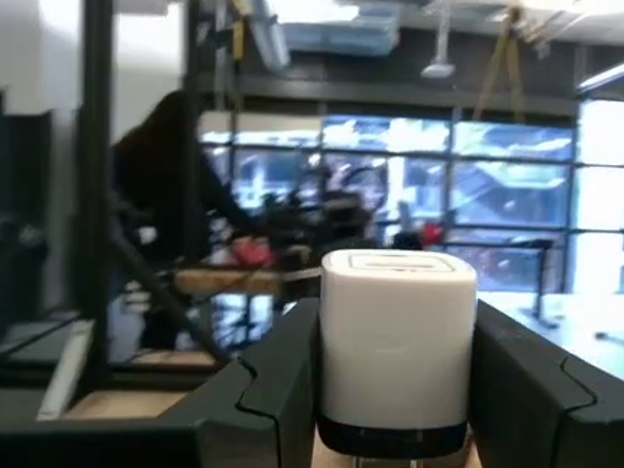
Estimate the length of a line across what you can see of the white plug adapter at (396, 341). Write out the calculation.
Real span: about 4.1 cm
Endpoints: (393, 458), (400, 249)
Span in pixels = sqrt((400 - 393)^2 + (458 - 249)^2) = 209 px
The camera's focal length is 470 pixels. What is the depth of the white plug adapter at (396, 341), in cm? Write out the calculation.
Distance from the camera = focal length * real span / span in pixels = 470 * 4.1 / 209 = 9.2 cm
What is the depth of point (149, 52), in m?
3.47
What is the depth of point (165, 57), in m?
3.49
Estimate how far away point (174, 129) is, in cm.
190.4
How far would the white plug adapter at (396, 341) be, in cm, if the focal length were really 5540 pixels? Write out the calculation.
Distance from the camera = focal length * real span / span in pixels = 5540 * 4.1 / 209 = 108.7 cm
